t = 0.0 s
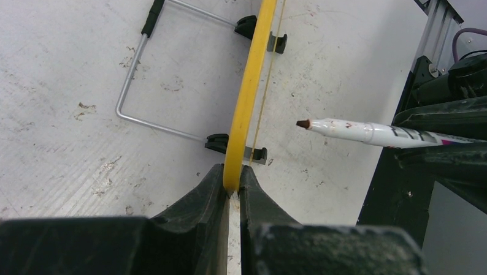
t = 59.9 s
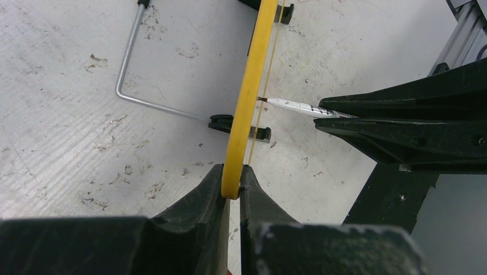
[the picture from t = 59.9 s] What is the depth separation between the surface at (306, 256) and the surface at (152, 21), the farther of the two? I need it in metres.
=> 0.241 metres
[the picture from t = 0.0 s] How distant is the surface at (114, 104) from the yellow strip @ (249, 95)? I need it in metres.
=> 0.221 metres
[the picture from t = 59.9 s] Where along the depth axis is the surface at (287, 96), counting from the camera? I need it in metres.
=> 0.342 metres
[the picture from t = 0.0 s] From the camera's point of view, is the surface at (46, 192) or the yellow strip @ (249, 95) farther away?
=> the surface at (46, 192)
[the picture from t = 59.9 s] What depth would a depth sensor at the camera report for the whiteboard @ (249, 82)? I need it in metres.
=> 0.101 metres
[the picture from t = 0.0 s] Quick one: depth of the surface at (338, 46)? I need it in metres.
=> 0.427 metres
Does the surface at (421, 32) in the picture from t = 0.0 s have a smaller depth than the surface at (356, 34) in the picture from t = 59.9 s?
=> no
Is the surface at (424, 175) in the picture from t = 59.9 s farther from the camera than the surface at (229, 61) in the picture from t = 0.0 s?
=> yes
